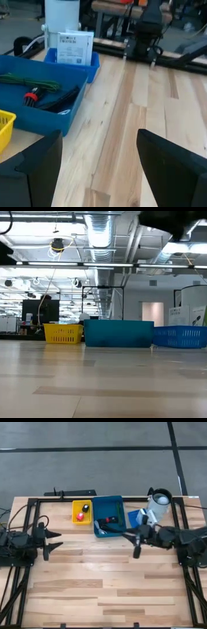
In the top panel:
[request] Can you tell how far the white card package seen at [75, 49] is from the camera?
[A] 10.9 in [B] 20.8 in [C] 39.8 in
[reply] B
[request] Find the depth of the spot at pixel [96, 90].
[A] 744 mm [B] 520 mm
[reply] B
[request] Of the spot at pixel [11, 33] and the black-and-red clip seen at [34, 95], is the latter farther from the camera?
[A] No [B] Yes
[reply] A
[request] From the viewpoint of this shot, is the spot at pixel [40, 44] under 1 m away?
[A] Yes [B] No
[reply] A
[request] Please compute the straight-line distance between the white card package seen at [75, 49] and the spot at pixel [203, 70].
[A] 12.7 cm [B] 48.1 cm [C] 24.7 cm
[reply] B
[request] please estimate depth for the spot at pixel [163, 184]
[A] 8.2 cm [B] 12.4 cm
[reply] A
